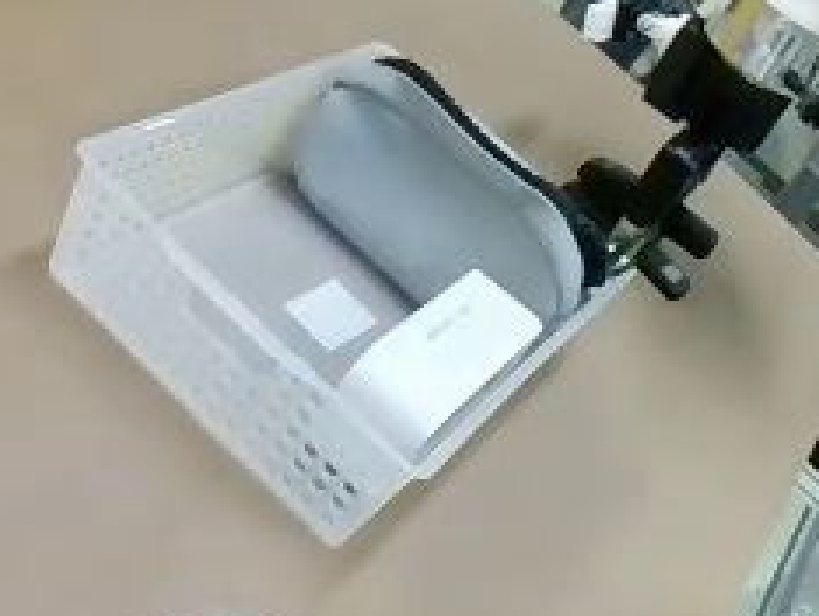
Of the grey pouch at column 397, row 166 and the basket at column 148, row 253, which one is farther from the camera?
The grey pouch.
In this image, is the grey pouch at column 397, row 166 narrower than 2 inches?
No.
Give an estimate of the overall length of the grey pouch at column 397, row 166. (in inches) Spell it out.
Seven inches.
